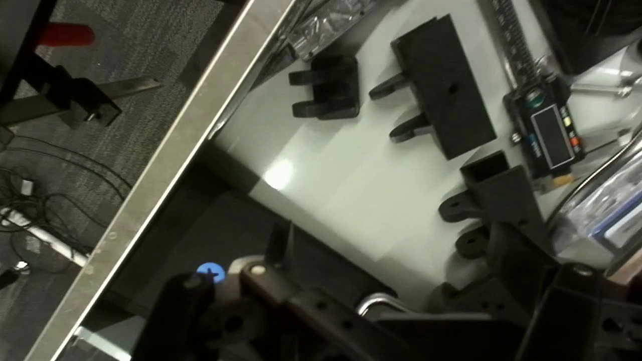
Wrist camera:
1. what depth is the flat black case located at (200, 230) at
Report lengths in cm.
~27.0 centimeters
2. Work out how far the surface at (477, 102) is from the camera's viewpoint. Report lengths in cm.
~21.6 centimeters
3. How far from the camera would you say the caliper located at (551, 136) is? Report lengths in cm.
~23.8 centimeters
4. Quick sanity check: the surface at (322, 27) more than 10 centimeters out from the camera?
yep
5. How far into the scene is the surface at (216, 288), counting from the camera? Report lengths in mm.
~112 millimeters
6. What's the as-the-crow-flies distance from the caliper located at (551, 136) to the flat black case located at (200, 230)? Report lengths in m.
~0.248 meters
